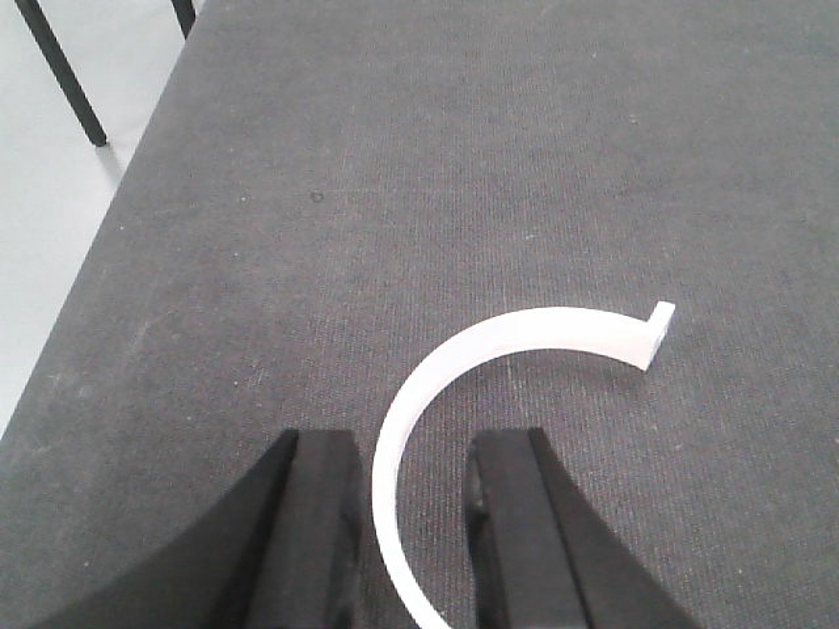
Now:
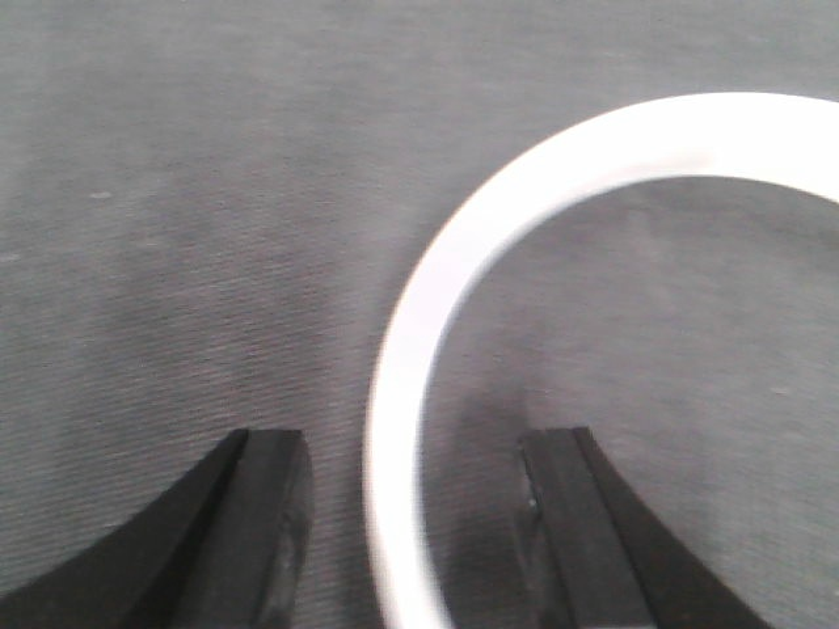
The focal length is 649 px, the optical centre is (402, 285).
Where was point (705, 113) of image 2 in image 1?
[526, 317]
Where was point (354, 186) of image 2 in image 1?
[363, 366]
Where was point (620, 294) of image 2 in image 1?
[500, 408]
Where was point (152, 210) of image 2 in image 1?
[260, 386]
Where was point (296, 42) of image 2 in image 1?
[331, 299]
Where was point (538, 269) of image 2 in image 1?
[458, 399]
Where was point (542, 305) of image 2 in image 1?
[461, 417]
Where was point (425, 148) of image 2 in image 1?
[399, 345]
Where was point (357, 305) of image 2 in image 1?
[367, 425]
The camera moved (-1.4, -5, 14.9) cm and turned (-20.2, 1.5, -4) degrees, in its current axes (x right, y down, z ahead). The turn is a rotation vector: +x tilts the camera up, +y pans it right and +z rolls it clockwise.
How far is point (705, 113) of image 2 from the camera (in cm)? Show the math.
Same point in image 1: (526, 317)
Lens distortion: small
With the camera's turn undone = (526, 317) rotated by (20.2, -1.5, 4) degrees = (519, 91)
Disparity in x = 519 − 705 = -186 px
Pixels from centre = 519 − 402 = 117 px
Depth = (focal length × move right − pixels from centre × move ahead) ÷ disparity = (649 × (-1.4) − 117 × 14.9) ÷ (-186) = (-908.6 − 1743.3) ÷ (-186) = -2651.9 ÷ (-186) = 14.3 cm
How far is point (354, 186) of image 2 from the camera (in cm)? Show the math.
Same point in image 1: (363, 366)
Lens distortion: small
With the camera's turn undone = (363, 366) rotated by (20.2, -1.5, 4) degrees = (347, 131)
Disparity in y = 131 − 186 = -55 px
Pixels from centre = 131 − 285 = -154 px
Depth = (focal length × move down − pixels from centre × move ahead) ÷ disparity = (649 × (-5) − (-154) × 14.9) ÷ (-55) = (-3245 − (-2294.6)) ÷ (-55) = -950.4 ÷ (-55) = 17.3 cm
